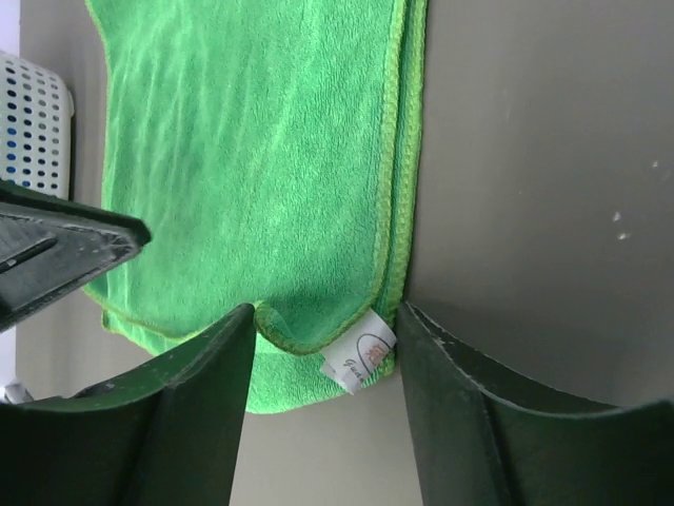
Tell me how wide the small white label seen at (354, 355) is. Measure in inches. 0.6 in
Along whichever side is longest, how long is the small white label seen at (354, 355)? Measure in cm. 2.8 cm
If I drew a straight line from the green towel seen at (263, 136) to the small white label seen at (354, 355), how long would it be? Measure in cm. 11.9 cm
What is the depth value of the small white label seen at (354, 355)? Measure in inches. 5.7 in
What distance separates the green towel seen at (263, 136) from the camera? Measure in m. 0.204 m
